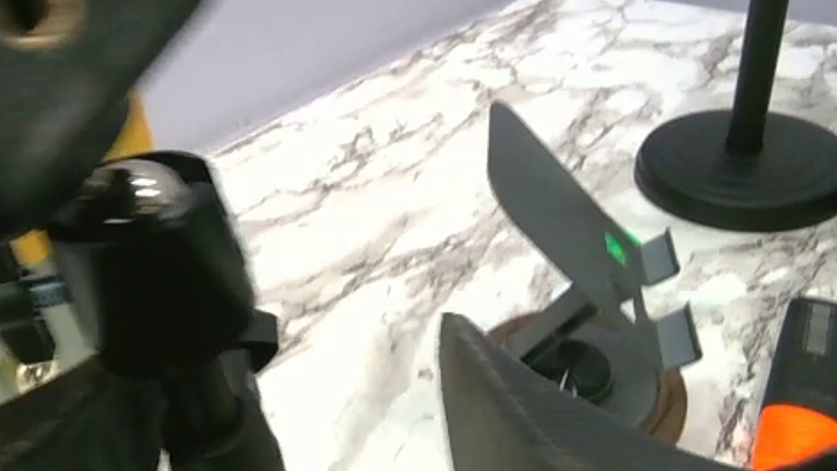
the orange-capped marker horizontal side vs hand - right
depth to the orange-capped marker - 25.5 cm
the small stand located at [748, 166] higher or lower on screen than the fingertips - higher
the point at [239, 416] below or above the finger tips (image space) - below
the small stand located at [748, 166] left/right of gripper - right
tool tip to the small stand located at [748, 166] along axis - 19.6 cm
